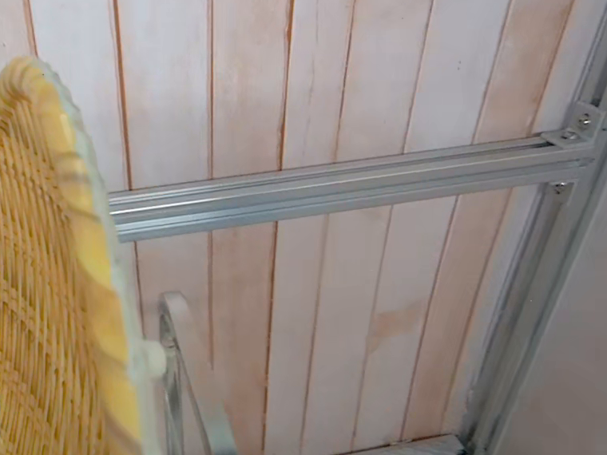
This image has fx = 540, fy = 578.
How much further from the lens than the spot at pixel (x=580, y=89) is the spot at pixel (x=408, y=345)? [inches] No need to be exact.
Answer:
5 inches
How much further from the lens than the spot at pixel (x=94, y=314) is the spot at pixel (x=458, y=302)? [inches] No need to be exact.
Answer:
24 inches
How much further from the lens than the spot at pixel (x=384, y=110) is the spot at pixel (x=521, y=401)? [inches] No need to be exact.
Answer:
9 inches
